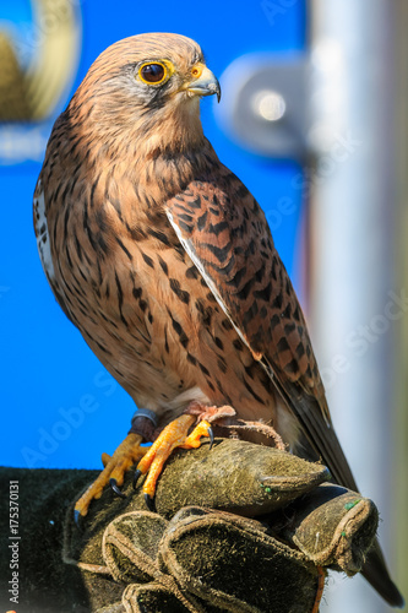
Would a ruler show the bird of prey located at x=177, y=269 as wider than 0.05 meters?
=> yes
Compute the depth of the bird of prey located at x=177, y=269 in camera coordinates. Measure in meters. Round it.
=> 0.41 meters
